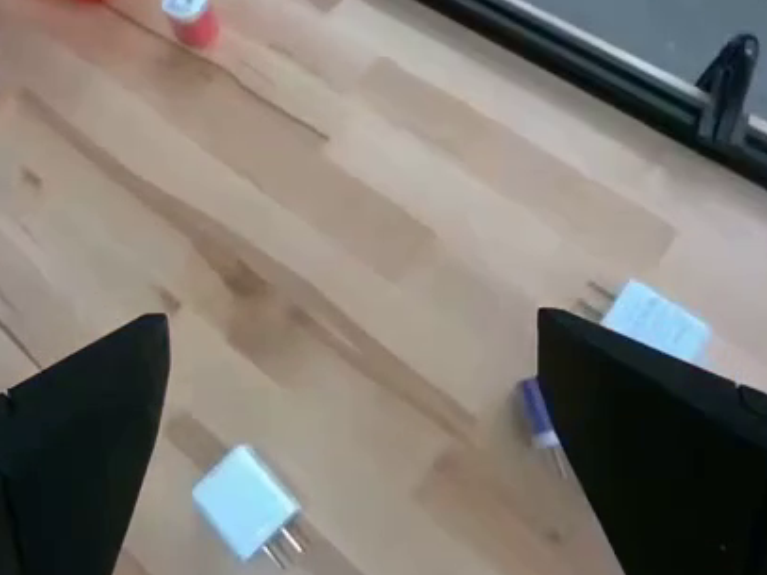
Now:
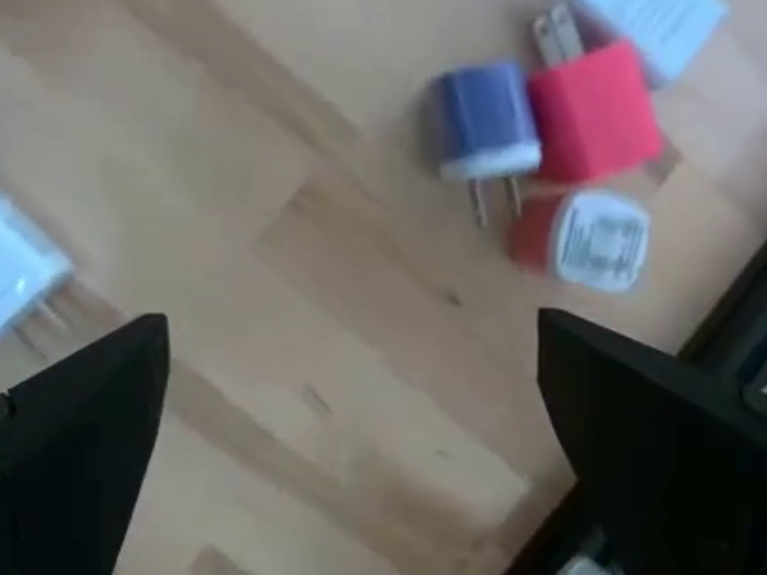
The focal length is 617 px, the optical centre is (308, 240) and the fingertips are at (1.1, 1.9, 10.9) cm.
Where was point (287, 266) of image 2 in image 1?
[434, 511]
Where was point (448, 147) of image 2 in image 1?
[533, 426]
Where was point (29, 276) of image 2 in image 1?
[278, 512]
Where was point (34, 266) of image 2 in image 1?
[282, 506]
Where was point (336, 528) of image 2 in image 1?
out of view
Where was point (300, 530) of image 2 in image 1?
out of view
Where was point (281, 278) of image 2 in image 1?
[431, 520]
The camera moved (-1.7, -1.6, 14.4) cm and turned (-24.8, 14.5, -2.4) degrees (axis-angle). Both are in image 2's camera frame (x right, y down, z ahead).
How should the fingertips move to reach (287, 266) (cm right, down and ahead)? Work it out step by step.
In image 1: (434, 511)
Lens distortion: small, but the parallax is too slight for a reliable depth
Depth by eye ≈ 21.4 cm
Right of the camera = (x - centre x) * depth / focal length = (287 - 308) * 21.4 / 617 = -0.7 cm
Down from the camera = (y - centre y) * depth / focal length = (266 - 240) * 21.4 / 617 = 0.9 cm
Offset = (right, down, depth) - fingertips = (-0.7, 0.9, 21.4) - (1.1, 1.9, 10.9) = (-1.8, -1.0, 10.5) cm
Between the fingers? no
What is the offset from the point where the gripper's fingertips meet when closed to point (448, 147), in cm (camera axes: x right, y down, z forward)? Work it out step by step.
In image 1: (533, 426)
Lens distortion: small
Corrected for the turn = (533, 426) rotated by (24.8, -14.5, 2.4) degrees = (359, 154)
Parallax in x = 359 - 448 = -89 px
Pixels from centre = 359 - 308 = 51 px
Depth = (focal length * move right - pixels from centre * move ahead) / parallax = (617 * (-1.7) - 51 * 14.4) / (-89) = (-1048.9 - 734.4) / (-89) = -1783.3 / (-89) = 20.0 cm
Right of the camera = (x - centre x) * depth / focal length = (448 - 308) * 20.0 / 617 = 4.5 cm
Down from the camera = (y - centre y) * depth / focal length = (147 - 240) * 20.0 / 617 = -3.0 cm
Offset = (right, down, depth) - fingertips = (4.5, -3.0, 20.0) - (1.1, 1.9, 10.9) = (3.4, -4.9, 9.1) cm
Between the fingers? no
